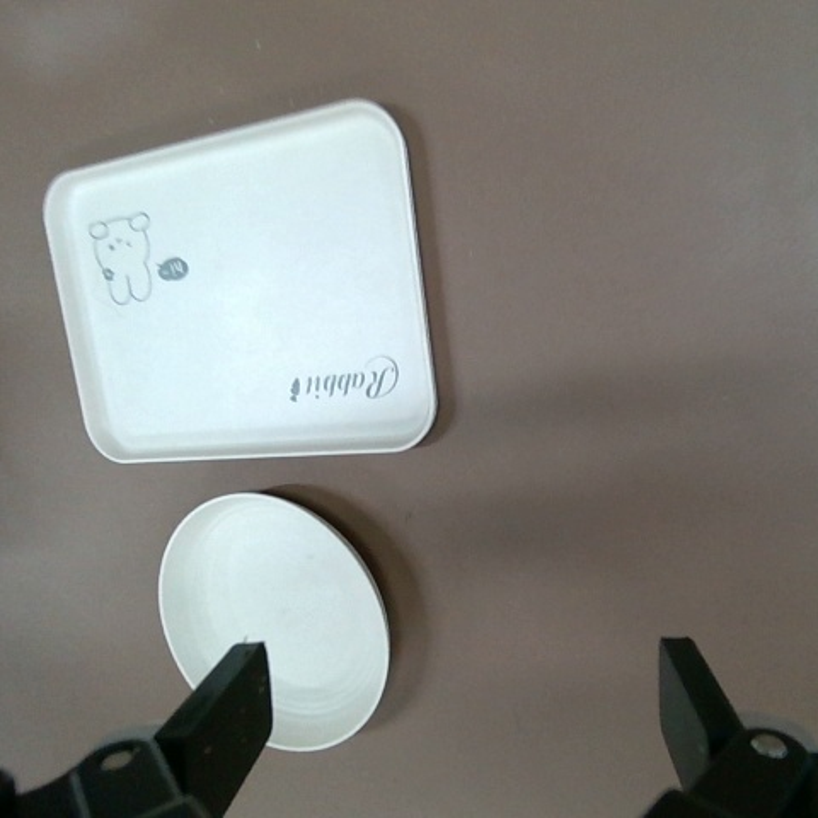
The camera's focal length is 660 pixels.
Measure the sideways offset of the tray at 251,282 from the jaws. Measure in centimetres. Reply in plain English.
Measured left/right from the fingertips, the tray at 251,282 sits 16.5 centimetres to the left.
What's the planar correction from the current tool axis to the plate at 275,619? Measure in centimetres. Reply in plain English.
To line the gripper up with the plate at 275,619 in its own frame, it should move 16.2 centimetres to the left and 13.5 centimetres down.
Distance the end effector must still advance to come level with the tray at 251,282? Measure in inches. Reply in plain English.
The fingertips would come level with the tray at 251,282 after a forward move of 12.1 inches.
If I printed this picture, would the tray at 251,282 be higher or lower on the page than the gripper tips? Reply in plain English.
The tray at 251,282 is higher in the picture.
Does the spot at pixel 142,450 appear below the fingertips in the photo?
No.
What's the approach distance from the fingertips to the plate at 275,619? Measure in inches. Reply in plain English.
Along where the gripper points, the separation between its tips and the plate at 275,619 is 12.6 inches.
